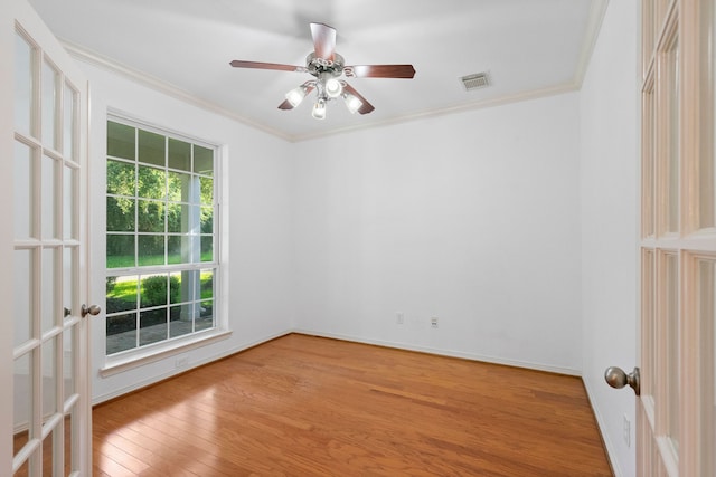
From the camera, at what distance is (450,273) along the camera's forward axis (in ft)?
11.3

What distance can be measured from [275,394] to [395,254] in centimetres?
187

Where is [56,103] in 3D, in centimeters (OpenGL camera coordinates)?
(-121, 54, -133)

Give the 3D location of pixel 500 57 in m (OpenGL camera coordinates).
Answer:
(1.08, 1.38, -2.52)

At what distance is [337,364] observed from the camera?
3283mm

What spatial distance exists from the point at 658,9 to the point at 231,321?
12.2 feet

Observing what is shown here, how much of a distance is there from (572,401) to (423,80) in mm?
2807

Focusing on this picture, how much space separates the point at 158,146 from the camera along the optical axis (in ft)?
9.95

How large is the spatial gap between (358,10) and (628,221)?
183cm

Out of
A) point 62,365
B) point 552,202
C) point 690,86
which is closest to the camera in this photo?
point 690,86

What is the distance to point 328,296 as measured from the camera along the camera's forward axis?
4164mm

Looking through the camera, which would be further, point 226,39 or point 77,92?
point 226,39

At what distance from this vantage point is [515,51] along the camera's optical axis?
8.02 feet

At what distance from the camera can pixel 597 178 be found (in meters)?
2.16

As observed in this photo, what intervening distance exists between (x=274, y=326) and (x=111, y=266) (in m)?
1.93

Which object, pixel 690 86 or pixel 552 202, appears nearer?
pixel 690 86

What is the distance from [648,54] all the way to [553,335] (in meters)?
2.82

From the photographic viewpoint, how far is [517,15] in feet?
6.72

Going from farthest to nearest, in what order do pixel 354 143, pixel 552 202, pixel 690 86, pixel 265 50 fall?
1. pixel 354 143
2. pixel 552 202
3. pixel 265 50
4. pixel 690 86

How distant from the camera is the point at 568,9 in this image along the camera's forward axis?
6.57 feet

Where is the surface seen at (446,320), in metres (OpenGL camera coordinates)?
(0.92, -0.85, -3.45)

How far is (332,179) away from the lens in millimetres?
4133

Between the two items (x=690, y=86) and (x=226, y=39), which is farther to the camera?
(x=226, y=39)
